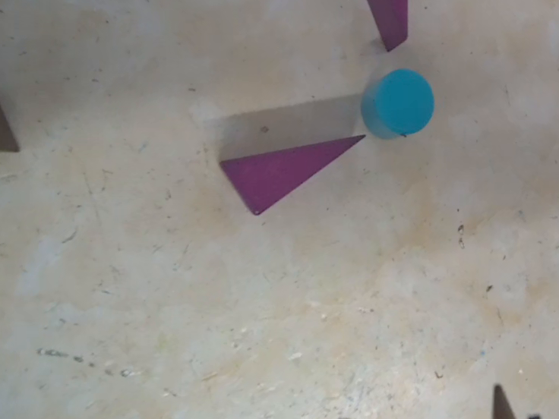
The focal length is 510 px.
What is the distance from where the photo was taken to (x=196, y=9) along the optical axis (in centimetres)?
24.3

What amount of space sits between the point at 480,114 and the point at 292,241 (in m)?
0.12

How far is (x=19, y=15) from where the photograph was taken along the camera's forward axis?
0.23 m

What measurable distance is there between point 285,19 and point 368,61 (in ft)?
0.15

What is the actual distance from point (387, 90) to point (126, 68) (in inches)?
4.46

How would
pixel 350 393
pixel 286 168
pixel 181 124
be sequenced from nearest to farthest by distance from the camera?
pixel 286 168 < pixel 181 124 < pixel 350 393

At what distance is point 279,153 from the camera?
0.22m

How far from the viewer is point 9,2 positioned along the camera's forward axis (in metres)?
0.23

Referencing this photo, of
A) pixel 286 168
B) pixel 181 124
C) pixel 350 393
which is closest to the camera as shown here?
pixel 286 168

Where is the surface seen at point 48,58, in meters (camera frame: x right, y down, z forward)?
(-0.090, -0.060, 0.238)

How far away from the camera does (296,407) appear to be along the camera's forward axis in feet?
0.86

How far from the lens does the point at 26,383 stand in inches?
9.75

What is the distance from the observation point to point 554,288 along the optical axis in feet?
0.92

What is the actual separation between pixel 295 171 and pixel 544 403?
0.663 feet

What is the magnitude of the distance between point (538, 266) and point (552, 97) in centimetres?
9.6

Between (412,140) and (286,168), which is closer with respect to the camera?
(286,168)

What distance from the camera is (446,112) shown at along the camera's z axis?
264 mm

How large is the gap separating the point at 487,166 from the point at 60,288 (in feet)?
0.69

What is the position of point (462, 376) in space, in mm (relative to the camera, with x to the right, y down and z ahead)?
(101, 87, 276)

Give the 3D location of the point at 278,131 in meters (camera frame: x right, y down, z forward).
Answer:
(0.002, -0.035, 0.252)

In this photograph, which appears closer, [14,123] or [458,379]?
[14,123]

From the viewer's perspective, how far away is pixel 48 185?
242mm

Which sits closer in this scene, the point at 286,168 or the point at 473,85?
the point at 286,168
